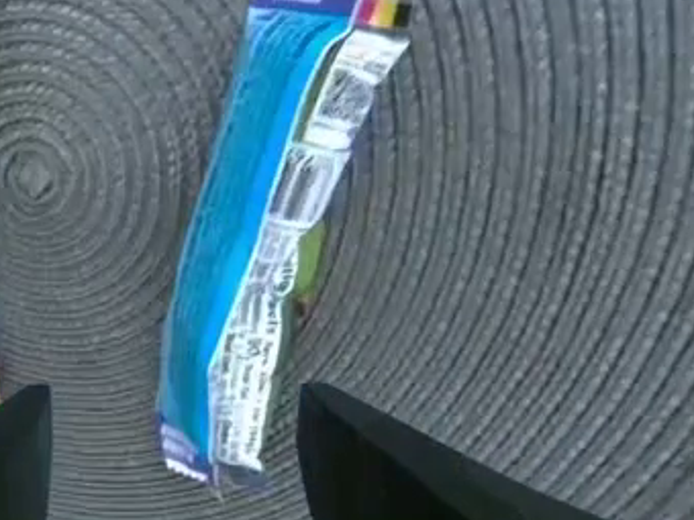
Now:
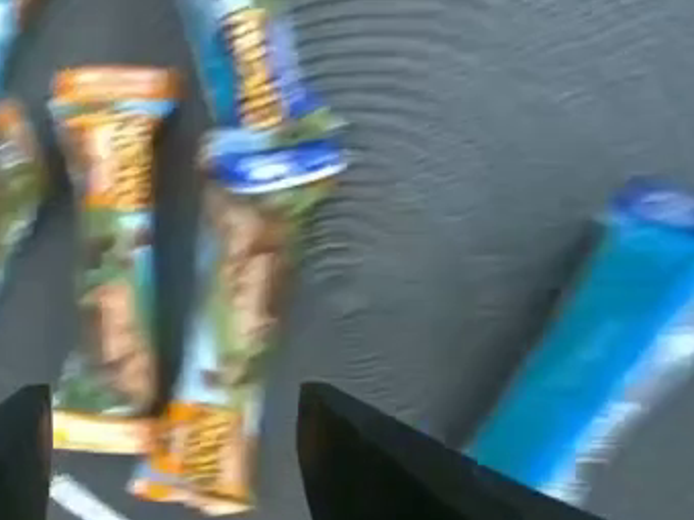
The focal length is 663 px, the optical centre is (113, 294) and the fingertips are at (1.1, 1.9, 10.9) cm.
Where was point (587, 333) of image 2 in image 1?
[237, 148]
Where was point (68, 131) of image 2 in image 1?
out of view
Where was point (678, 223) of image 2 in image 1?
[308, 0]
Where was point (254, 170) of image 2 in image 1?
out of view
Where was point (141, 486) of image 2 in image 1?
out of view
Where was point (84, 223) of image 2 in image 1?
out of view
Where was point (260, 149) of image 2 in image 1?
out of view
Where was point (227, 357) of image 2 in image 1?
out of view
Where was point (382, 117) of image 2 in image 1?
out of view
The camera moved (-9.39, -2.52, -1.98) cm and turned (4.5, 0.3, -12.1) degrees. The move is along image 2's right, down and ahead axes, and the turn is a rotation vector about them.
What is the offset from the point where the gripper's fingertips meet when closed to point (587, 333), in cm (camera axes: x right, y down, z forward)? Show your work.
In image 1: (237, 148)
Lens distortion: small
Corrected for the turn = (237, 148) rotated by (-4.5, -0.3, 12.1) degrees = (254, 230)
Shift in x = 254 - 587 = -333 px
Pixels from centre = 254 - 113 = 141 px
Depth = (focal length * move right - pixels from centre * move ahead) / shift = (663 * (-9.39) - 141 * (-1.98)) / (-333) = (-6225.57 - (-279.18)) / (-333) = -5946.39 / (-333) = 17.9 cm
Right of the camera ≈ 13.0 cm
Down from the camera ≈ 1.1 cm
Offset = (right, down, depth) - fingertips = (13.0, 1.1, 17.9) - (1.1, 1.9, 10.9) = (11.9, -0.8, 7.0) cm
Between the fingers? no
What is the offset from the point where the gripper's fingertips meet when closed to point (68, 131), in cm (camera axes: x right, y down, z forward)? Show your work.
In image 1: out of view, so can't triangulate
Estimated depth ≈ 22.0 cm
Right of the camera = (x - centre x) * depth / focal length = (68 - 113) * 22.0 / 663 = -1.5 cm
Down from the camera = (y - centre y) * depth / focal length = (131 - 294) * 22.0 / 663 = -5.4 cm
Offset = (right, down, depth) - fingertips = (-1.5, -5.4, 22.0) - (1.1, 1.9, 10.9) = (-2.6, -7.3, 11.1) cm
Between the fingers? no
